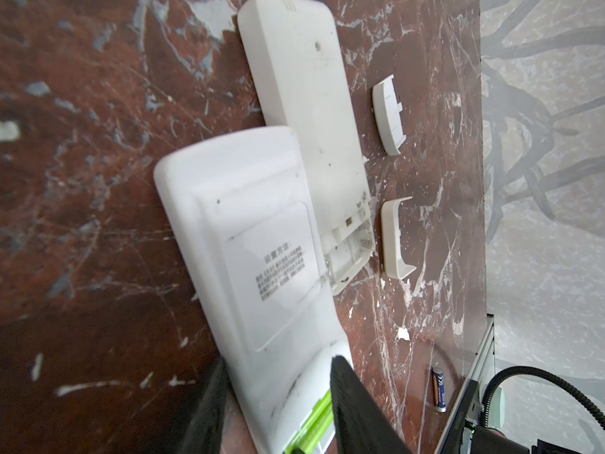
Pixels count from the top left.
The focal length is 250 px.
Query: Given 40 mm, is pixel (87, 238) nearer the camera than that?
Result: No
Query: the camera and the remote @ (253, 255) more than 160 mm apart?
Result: No
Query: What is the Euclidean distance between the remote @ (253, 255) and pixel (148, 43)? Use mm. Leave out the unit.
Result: 72
